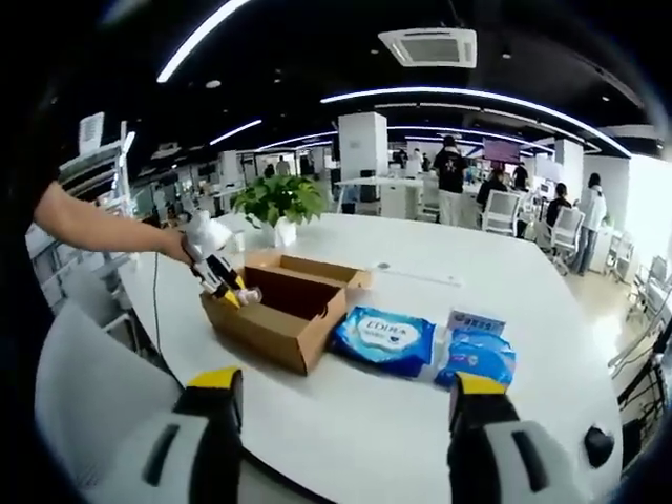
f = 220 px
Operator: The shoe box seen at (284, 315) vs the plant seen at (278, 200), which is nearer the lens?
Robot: shoe box
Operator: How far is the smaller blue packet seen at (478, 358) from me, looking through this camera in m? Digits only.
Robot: 0.275
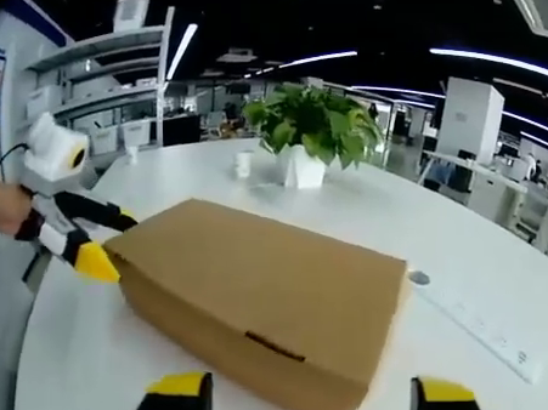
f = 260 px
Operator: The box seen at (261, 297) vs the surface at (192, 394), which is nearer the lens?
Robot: surface at (192, 394)
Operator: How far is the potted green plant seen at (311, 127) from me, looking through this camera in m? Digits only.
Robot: 0.607
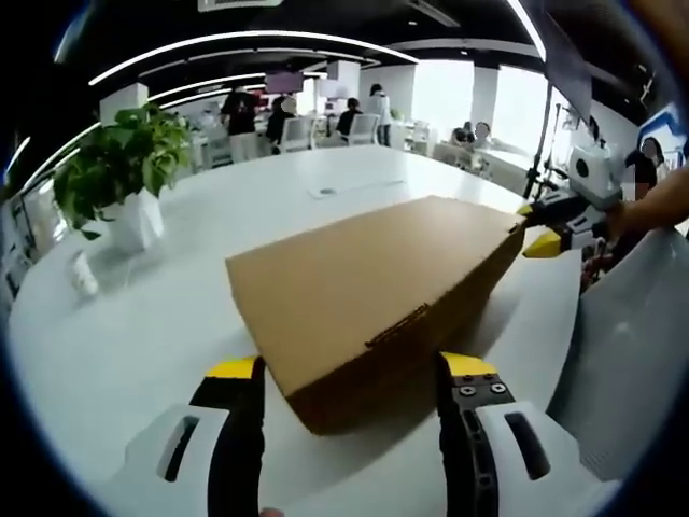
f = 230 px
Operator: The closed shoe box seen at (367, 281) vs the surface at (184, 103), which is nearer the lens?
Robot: closed shoe box seen at (367, 281)
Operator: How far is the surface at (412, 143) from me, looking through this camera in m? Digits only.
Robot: 4.294
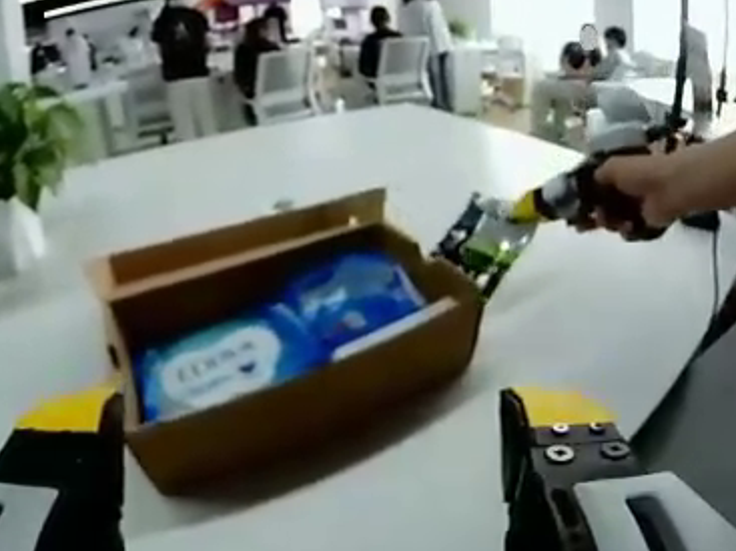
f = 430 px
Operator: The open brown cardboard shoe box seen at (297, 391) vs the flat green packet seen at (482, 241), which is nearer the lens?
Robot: open brown cardboard shoe box
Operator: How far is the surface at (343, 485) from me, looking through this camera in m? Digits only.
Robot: 0.292
